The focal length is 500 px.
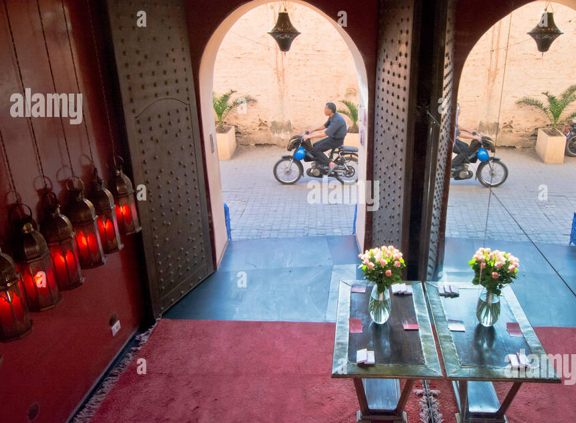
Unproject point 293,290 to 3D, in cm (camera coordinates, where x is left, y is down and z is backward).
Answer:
(-9, 118, -750)

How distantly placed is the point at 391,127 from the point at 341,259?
265cm

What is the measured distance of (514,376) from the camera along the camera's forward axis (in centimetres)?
424

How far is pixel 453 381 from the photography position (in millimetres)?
5321

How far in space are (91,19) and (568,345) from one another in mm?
6614

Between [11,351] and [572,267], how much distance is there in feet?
24.7

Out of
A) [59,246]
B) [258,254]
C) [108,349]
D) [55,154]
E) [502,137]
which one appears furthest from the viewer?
[502,137]

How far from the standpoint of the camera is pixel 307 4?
665cm

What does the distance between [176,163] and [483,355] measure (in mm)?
4437

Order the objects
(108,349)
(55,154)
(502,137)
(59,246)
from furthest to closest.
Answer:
(502,137) > (108,349) > (55,154) > (59,246)

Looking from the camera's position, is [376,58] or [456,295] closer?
[456,295]

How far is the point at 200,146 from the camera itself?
7.30 meters

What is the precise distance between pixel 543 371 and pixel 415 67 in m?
3.53

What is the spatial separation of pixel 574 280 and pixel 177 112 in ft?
20.3

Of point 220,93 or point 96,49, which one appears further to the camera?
point 220,93

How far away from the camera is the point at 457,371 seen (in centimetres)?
435

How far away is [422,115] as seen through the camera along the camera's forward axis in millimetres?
5920

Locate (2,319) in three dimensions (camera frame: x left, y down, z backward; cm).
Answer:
(177, 68, -335)

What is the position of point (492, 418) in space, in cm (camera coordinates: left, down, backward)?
(-205, 208, -478)

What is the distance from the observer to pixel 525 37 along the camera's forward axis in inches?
560

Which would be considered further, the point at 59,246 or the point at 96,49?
the point at 96,49

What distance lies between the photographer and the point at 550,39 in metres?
6.65

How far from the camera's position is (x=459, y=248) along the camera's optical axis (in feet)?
27.8
